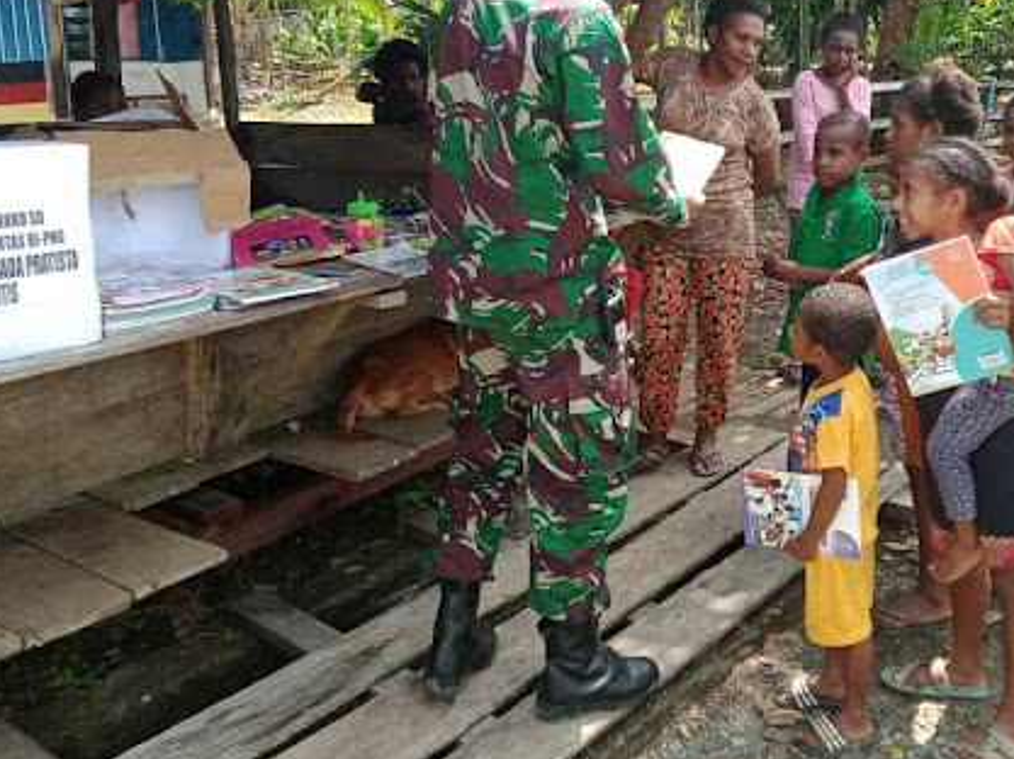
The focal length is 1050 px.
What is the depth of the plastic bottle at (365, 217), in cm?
347.9
